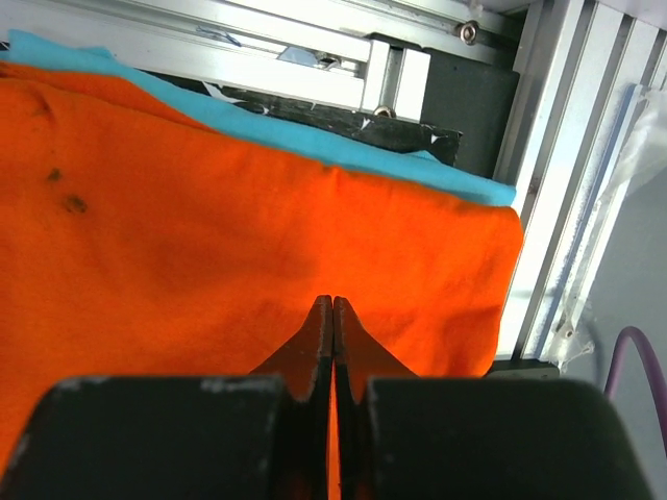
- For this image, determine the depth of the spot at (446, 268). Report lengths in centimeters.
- Approx. 18.4 cm
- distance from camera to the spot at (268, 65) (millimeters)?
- Approx. 193 mm
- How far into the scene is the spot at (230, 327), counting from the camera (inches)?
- Approx. 6.4 in
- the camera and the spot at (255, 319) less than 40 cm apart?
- Yes
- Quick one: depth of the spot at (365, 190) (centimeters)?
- Approx. 16.4 cm
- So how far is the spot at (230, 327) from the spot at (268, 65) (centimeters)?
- Approx. 12.4 cm
